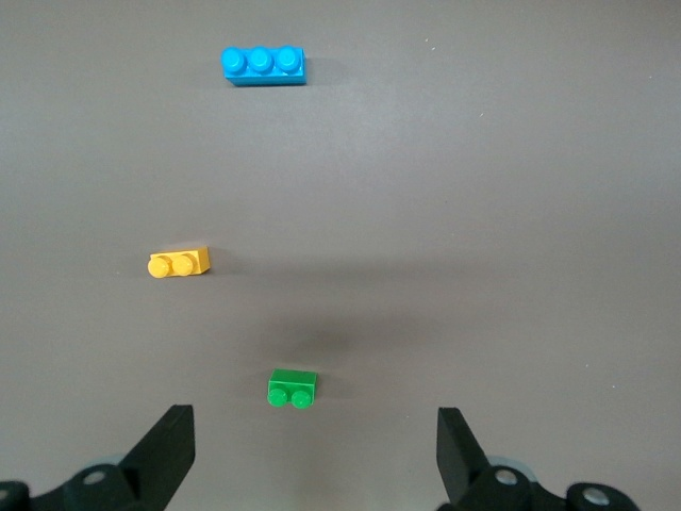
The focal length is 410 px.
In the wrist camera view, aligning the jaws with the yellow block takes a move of 18.4 cm left and 3.0 cm up.
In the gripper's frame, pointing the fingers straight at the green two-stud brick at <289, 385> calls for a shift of 6.4 cm left and 14.3 cm down.
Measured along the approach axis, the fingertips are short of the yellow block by 35.6 cm.
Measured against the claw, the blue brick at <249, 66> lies left.
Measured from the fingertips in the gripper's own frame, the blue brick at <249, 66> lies 10.2 cm left, 26.2 cm up and 34.5 cm forward.
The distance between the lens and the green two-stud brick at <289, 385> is 56.1 cm.
